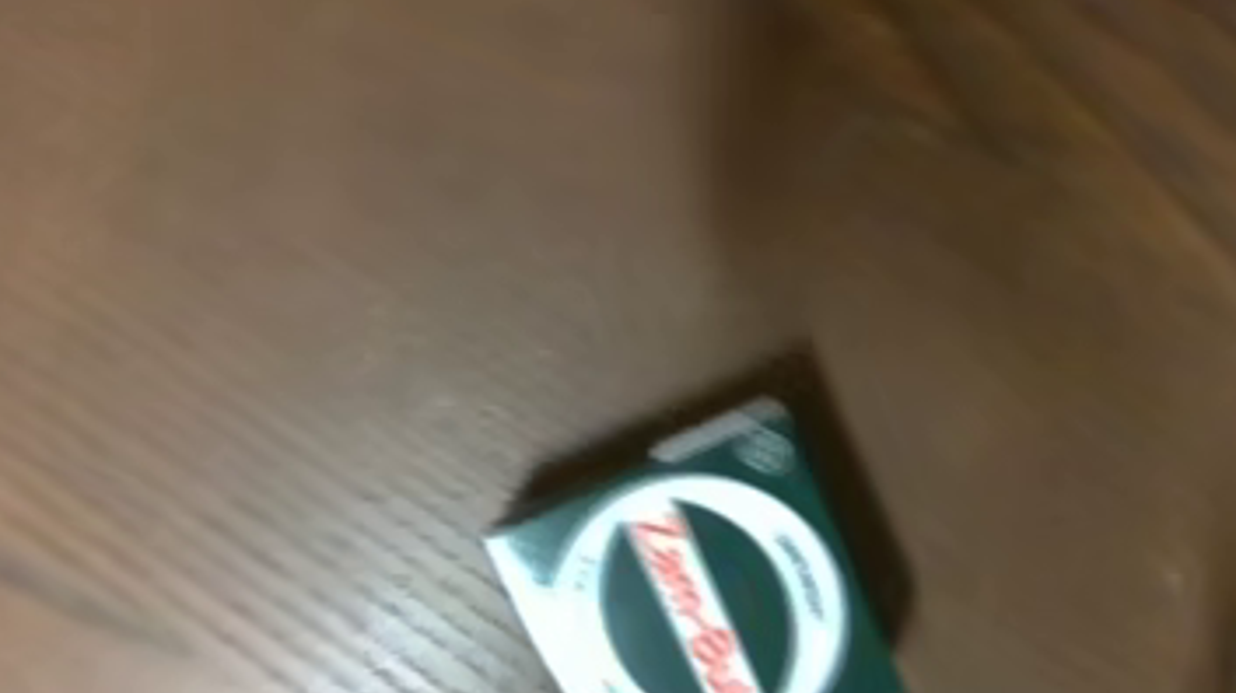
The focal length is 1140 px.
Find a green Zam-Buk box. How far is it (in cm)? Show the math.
Pixel: (677, 575)
Edges: (551, 669), (842, 547)
Apparent size = sqrt((842 - 551)^2 + (669 - 547)^2) = 316 px
Physical size ≈ 6.1 cm
Distance from the camera = focal length * physical size / apparent size = 1140 * 6.1 / 316 = 22.0 cm
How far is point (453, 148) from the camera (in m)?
0.236
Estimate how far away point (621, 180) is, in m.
0.234
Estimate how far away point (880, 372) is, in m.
0.235
